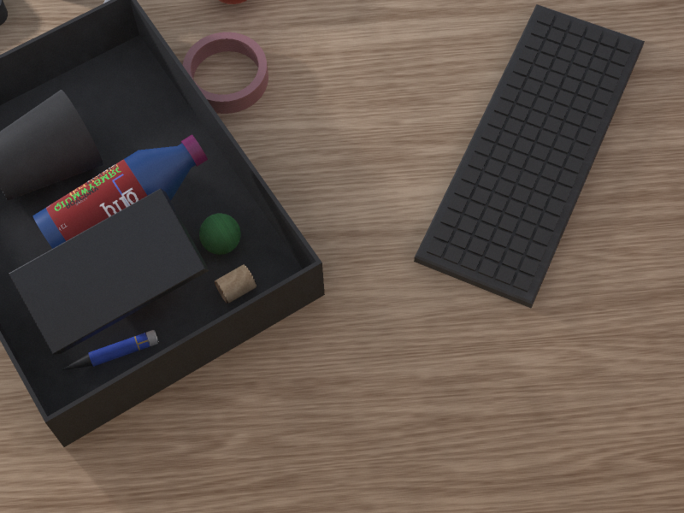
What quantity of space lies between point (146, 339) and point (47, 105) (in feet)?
0.876

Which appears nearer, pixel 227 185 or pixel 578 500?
pixel 578 500

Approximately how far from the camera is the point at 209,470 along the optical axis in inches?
45.06

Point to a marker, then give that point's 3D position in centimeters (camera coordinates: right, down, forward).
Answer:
[116, 350], at (-22.4, 9.4, 118.4)

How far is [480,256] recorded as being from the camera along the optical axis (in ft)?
4.022

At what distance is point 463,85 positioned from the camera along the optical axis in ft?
4.390

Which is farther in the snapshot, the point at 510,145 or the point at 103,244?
the point at 510,145

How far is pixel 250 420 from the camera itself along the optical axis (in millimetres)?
1167

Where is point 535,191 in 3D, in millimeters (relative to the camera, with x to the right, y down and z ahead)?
(205, -69, 1259)

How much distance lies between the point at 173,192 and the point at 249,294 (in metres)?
0.130

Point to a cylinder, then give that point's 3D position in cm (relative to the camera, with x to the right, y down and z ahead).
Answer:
(235, 284), at (-10.8, 2.8, 120.1)

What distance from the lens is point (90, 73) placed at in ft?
4.437

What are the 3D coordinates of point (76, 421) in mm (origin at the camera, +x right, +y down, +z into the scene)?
(-251, 156, 1126)

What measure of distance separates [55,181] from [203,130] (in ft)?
0.566

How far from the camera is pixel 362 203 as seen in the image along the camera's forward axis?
1.273 meters

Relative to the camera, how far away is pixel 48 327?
112.4cm

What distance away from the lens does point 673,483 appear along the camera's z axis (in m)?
1.130

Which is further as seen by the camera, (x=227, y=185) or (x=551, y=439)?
(x=227, y=185)

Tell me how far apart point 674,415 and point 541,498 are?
158mm
